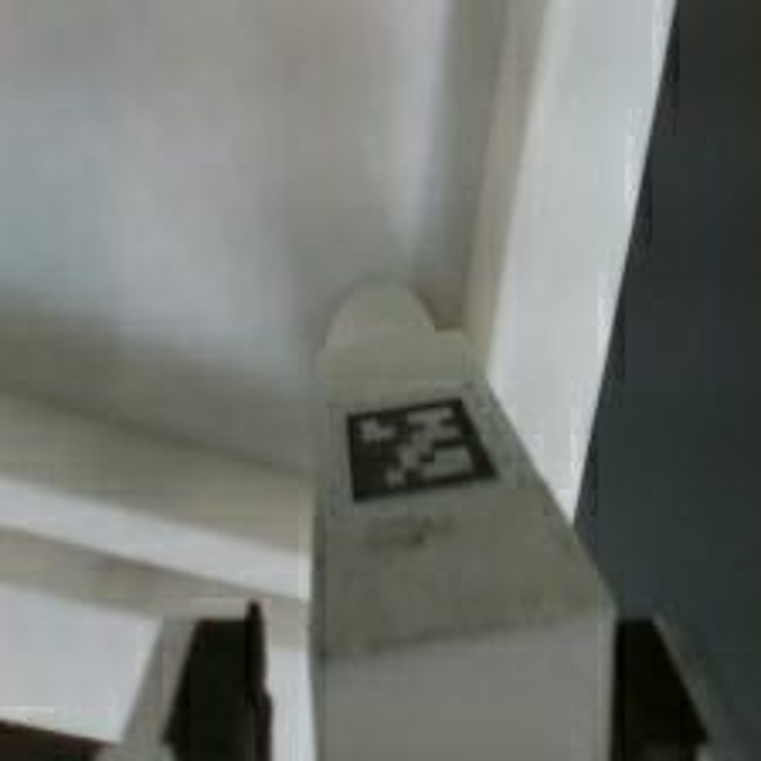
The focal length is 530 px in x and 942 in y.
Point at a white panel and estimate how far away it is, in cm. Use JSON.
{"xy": [188, 239], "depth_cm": 13.2}
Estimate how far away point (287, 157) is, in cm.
13.2
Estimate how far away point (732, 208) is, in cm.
15.0
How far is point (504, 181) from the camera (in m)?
0.121
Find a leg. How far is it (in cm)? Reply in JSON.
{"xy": [426, 511], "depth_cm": 7.2}
